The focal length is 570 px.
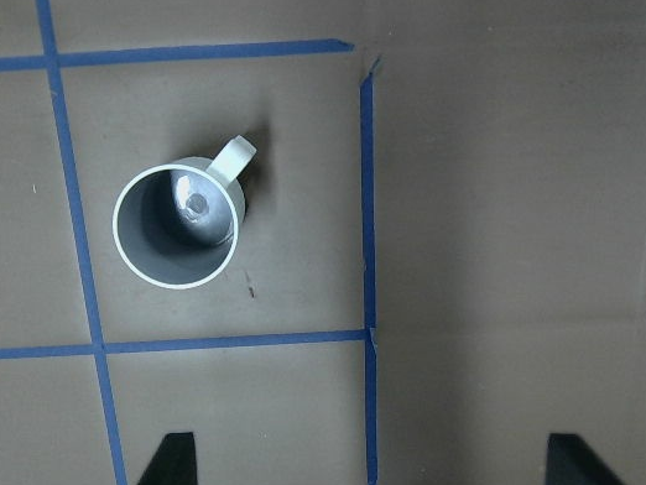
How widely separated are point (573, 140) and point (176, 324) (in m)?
0.368

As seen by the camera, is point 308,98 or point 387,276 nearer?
point 308,98

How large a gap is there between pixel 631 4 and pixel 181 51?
34.8 cm

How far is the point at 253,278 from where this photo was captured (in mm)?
493

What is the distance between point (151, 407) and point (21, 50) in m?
0.317

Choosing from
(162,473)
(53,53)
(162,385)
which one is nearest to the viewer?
(162,473)

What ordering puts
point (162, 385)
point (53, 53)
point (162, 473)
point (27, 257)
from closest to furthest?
point (162, 473) < point (53, 53) < point (27, 257) < point (162, 385)

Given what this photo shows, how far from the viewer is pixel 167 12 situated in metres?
0.438

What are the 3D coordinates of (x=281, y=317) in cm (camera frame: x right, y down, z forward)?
(-3.6, 6.6, 50.2)

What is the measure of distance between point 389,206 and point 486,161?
87 millimetres

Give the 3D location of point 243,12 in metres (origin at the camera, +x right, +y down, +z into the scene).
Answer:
(-0.061, -0.174, 0.441)

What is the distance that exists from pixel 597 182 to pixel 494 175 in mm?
87

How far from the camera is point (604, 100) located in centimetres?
46.9

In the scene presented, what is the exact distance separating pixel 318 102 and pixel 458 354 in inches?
9.99

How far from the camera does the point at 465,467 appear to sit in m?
0.545

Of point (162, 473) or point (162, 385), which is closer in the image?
point (162, 473)

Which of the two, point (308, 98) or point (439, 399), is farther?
point (439, 399)

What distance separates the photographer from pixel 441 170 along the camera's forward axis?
1.564ft

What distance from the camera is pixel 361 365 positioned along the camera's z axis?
516 millimetres

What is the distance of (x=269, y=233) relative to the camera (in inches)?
19.05

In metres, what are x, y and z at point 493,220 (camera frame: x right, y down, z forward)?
(0.144, -0.018, 0.489)

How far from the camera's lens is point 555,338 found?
51.7cm

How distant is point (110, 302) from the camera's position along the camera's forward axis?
1.613 feet
